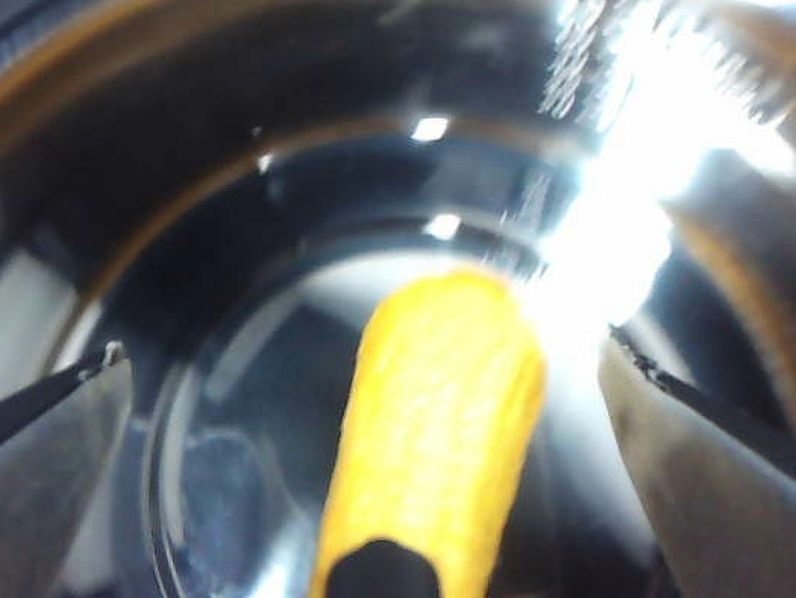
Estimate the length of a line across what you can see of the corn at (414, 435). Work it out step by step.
Actual span ≈ 3.5 cm
Opposite edges: (343, 420), (524, 460)
Span in the image = √((524 - 343)² + (460 - 420)²) = 185 px
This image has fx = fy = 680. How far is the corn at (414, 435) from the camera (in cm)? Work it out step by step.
Depth = focal length × actual span / span in the image = 680 × 3.5 / 185 = 12.9 cm
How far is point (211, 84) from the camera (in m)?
0.165
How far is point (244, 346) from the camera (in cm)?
20.0
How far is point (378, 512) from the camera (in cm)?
12.3
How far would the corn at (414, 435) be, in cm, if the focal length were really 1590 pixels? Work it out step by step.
Depth = focal length × actual span / span in the image = 1590 × 3.5 / 185 = 30.1 cm
